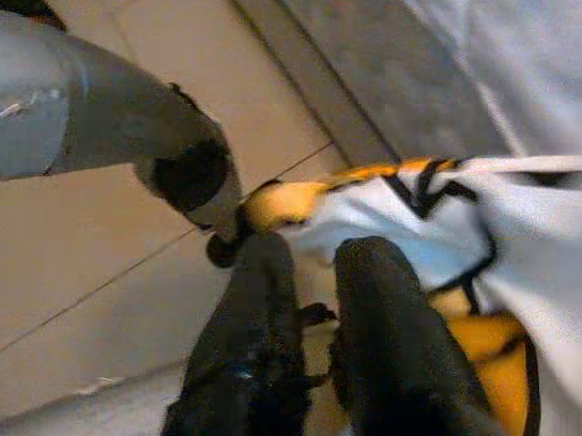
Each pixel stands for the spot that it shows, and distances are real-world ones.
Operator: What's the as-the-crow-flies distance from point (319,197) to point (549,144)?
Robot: 141 mm
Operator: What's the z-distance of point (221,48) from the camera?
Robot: 891 mm
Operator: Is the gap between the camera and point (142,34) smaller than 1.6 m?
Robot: yes
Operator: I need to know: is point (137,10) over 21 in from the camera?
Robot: yes
